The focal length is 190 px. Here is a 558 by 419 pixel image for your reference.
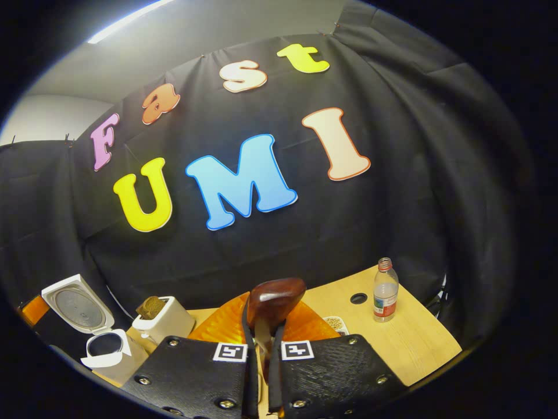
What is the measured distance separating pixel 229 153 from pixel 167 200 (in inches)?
12.04

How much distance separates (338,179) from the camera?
23.55 inches

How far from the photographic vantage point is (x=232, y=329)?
7.0cm

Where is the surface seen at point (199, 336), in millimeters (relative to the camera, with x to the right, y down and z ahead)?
(-35, 66, 60)

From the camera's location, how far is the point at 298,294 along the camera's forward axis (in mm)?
73

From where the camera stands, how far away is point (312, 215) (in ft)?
2.007

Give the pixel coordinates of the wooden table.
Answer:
(410, 343)

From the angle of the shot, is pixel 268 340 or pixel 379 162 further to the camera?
pixel 379 162

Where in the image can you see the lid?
(76, 305)

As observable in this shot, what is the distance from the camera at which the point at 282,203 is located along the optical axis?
0.611m

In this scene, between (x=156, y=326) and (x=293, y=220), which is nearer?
(x=156, y=326)

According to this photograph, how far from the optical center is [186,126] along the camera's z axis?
0.589 m

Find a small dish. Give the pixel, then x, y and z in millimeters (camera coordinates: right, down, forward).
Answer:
(335, 323), at (158, 337, 389)

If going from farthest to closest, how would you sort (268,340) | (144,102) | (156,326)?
(144,102)
(156,326)
(268,340)

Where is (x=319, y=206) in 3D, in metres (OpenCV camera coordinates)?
(0.134, -0.010, 0.609)

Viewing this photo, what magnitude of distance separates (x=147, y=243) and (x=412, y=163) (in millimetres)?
1093

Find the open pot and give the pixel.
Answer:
[109, 348]

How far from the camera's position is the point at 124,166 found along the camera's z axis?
587 mm

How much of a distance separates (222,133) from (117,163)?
21.06 inches

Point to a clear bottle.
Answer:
(386, 290)

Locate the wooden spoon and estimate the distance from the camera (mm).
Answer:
[274,296], 71 mm

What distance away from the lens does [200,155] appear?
601mm

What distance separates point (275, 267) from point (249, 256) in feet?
0.349
